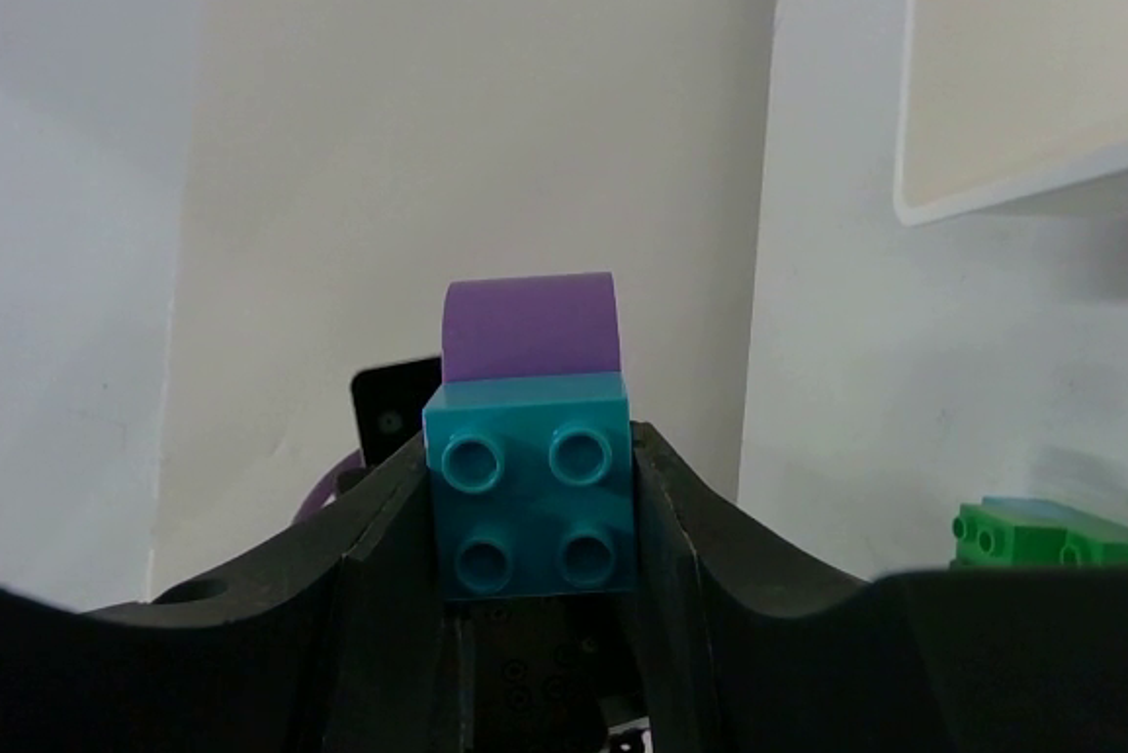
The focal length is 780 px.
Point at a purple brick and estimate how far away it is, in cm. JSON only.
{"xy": [552, 325], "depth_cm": 13.9}
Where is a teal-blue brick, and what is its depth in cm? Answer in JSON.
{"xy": [530, 456], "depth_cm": 11.6}
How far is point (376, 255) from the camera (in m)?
0.753
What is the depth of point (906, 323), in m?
0.432
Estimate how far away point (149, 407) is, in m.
0.747
